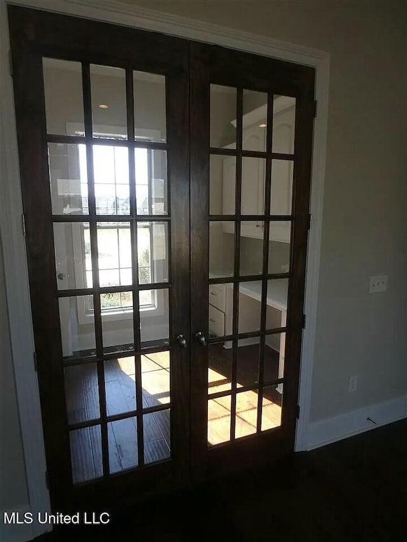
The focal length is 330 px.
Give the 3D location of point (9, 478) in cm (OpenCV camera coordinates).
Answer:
(-92, 99, 155)

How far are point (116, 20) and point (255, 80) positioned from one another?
722 mm

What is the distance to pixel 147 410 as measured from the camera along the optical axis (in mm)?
1746

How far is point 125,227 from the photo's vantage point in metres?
1.58

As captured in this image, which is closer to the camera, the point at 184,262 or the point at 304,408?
the point at 184,262

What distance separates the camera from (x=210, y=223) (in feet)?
5.70

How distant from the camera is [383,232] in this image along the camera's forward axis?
2232 mm

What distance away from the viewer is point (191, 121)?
161cm

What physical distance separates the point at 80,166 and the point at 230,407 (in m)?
1.54

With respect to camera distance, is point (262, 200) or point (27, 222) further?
point (262, 200)

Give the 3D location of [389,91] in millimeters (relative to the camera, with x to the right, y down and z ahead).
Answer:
(1181, -1138, 2074)

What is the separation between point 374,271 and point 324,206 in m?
0.65

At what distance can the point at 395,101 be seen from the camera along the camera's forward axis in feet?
6.91

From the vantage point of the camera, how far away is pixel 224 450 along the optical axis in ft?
6.43

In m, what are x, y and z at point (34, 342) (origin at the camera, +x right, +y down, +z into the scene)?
(-0.77, 0.33, 1.49)

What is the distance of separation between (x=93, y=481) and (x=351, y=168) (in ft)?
7.57

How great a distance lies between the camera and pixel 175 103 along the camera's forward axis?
158cm

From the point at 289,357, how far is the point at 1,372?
156cm

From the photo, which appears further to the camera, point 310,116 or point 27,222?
point 310,116

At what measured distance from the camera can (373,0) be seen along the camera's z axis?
1.91 metres

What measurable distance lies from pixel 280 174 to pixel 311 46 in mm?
704

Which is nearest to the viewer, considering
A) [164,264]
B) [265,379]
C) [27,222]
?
[27,222]

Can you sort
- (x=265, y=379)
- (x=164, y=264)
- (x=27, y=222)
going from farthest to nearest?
(x=265, y=379), (x=164, y=264), (x=27, y=222)
